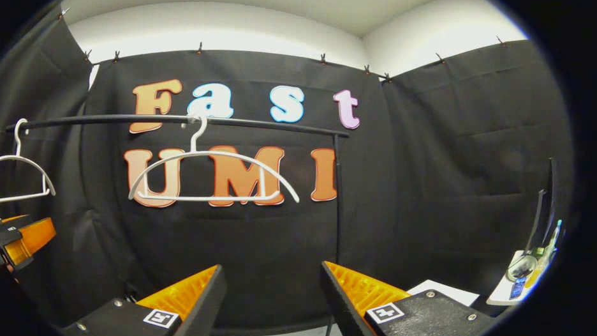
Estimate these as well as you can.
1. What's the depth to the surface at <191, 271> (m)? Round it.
0.87m, roughly.
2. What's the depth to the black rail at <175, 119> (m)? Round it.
0.37m, roughly.
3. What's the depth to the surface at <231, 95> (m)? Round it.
1.02m, roughly.
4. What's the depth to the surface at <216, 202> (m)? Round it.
0.95m, roughly.
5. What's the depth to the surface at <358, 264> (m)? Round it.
1.24m, roughly.
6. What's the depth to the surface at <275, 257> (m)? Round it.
1.03m, roughly.
